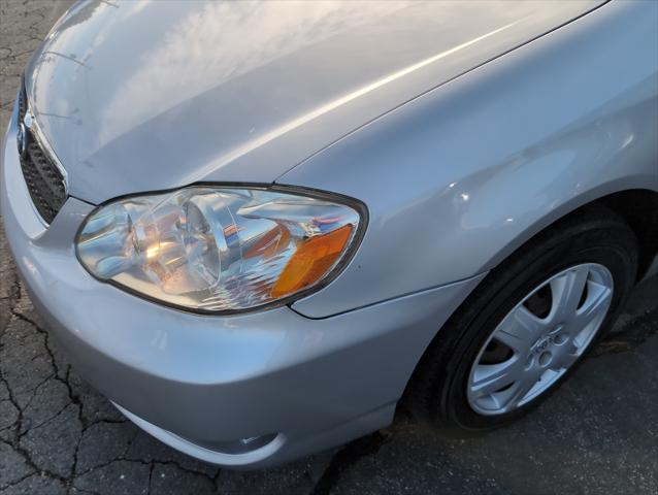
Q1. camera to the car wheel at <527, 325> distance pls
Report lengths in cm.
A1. Around 192.6 cm.

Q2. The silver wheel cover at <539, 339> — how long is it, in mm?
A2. Approximately 405 mm.

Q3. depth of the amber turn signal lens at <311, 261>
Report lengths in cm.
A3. 165.6 cm from the camera.

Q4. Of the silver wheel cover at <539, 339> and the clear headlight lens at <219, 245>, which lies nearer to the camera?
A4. The clear headlight lens sits closer.

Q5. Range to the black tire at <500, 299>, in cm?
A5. Estimated at 180.0 cm.

